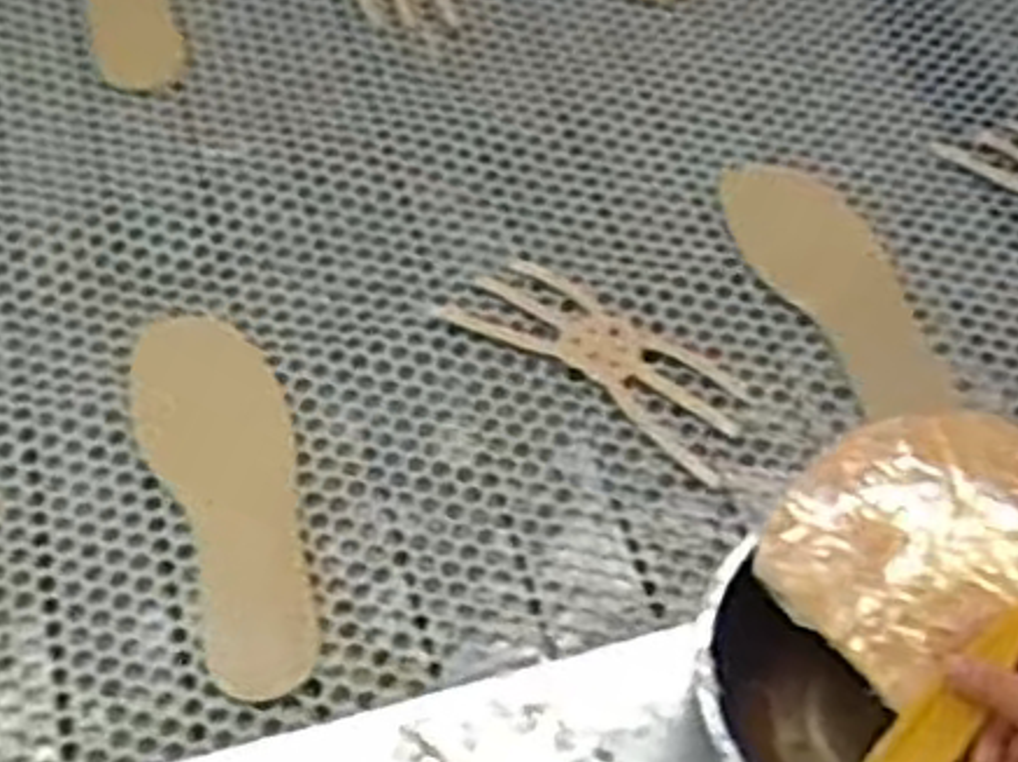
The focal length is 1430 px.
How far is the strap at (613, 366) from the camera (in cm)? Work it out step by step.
Edges: (438, 303), (734, 488)
True size ~ 22.1 cm
Size in the image = sqrt((734 - 438)**2 + (488 - 303)**2) = 349 px
Depth = focal length * true size / size in the image = 1430 * 22.1 / 349 = 90.6 cm
